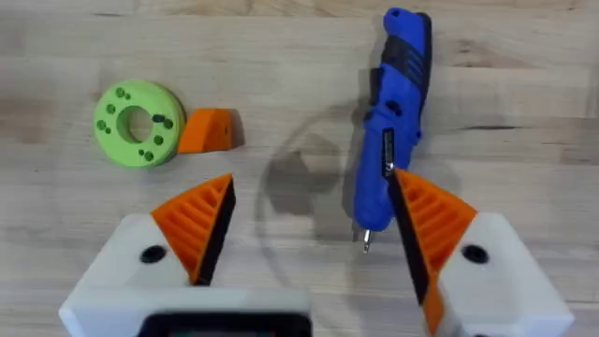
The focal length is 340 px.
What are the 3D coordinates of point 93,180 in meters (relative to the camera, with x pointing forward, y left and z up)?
(0.370, 0.228, -0.018)

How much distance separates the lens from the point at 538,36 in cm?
32.9

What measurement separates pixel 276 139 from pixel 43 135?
254 millimetres

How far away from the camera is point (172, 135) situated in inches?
13.41

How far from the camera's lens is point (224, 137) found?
32.3 centimetres

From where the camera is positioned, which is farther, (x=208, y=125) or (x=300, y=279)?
(x=300, y=279)

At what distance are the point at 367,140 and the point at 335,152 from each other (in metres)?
0.045

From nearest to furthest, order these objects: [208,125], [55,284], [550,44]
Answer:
[208,125] → [550,44] → [55,284]

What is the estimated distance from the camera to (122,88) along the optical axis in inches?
13.35

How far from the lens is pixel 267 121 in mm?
353

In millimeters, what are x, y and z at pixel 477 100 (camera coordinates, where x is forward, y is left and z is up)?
(338, -172, 62)

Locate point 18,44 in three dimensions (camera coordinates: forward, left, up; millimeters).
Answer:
(363, 303, 127)

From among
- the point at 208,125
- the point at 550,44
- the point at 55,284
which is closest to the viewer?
the point at 208,125

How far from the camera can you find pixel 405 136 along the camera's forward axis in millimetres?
306

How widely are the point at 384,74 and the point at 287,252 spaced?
0.204 meters

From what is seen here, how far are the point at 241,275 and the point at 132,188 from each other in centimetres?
15.0

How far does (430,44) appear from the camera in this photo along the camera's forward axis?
1.012 ft

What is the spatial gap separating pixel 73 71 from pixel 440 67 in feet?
1.244

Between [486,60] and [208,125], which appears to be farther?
[486,60]

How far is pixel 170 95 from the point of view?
0.349 m

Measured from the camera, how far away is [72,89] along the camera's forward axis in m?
0.363

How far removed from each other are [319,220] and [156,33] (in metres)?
0.257
